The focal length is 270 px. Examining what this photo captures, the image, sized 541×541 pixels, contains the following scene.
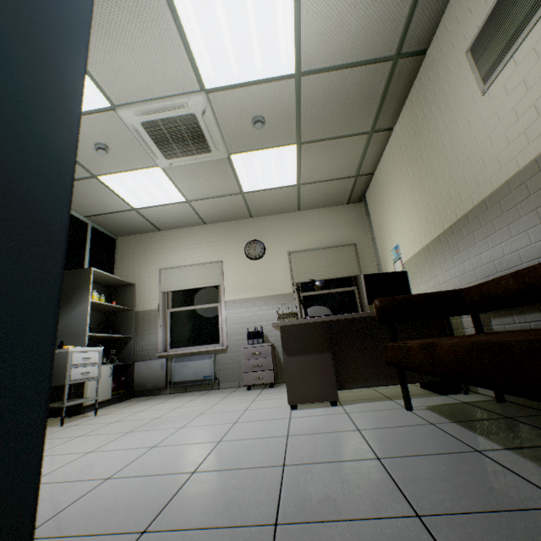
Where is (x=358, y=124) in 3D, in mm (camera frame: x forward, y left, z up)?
(3539, -1156, 1908)

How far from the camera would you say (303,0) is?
2.20 metres

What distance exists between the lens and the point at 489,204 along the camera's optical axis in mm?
2150

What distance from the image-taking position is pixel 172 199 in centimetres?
477

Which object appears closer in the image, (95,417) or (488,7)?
(488,7)

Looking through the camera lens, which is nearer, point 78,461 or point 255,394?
point 78,461

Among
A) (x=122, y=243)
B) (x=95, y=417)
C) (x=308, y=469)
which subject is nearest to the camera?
(x=308, y=469)

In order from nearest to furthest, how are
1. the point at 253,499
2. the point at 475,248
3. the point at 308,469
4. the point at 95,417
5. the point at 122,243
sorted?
the point at 253,499 < the point at 308,469 < the point at 475,248 < the point at 95,417 < the point at 122,243

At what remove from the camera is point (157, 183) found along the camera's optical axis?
427 centimetres

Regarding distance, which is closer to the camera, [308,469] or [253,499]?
[253,499]

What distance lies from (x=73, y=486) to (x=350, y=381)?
226 cm

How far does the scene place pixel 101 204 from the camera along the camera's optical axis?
184 inches

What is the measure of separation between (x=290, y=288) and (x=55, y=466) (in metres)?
4.02

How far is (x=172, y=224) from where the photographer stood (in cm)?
564

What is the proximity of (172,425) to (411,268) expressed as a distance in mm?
3414

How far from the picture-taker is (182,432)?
2318 millimetres

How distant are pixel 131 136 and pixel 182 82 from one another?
3.43 feet

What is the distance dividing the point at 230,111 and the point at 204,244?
119 inches

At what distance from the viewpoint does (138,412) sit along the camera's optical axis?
135 inches

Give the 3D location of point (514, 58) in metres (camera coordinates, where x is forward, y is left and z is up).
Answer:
(1.78, -1.61, 1.39)

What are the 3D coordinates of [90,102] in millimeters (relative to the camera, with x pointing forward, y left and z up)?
(2863, 1901, 1776)

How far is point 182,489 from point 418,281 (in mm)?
3373

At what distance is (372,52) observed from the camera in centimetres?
266
